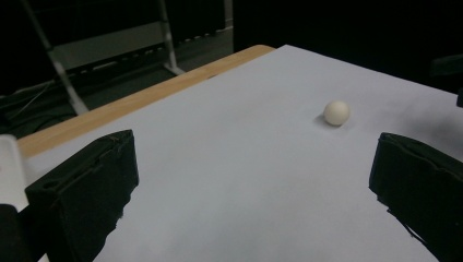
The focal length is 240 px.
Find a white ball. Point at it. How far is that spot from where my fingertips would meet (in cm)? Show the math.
Where the fingertips would meet: at (251, 146), depth ≈ 11.4 cm
White ball: at (336, 112), depth ≈ 36.8 cm
Forward = object depth − fingertip depth = 36.8 − 11.4 = 25.4 cm
Right of the fingertips ≈ 15.4 cm
Down from the fingertips ≈ -3.6 cm
Distance = √(forward² + right² + down²) = √(25.4² + 15.4² + (-3.6)²) = 29.9 cm
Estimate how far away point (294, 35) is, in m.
1.08
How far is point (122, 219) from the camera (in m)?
0.27
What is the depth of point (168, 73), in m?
2.02
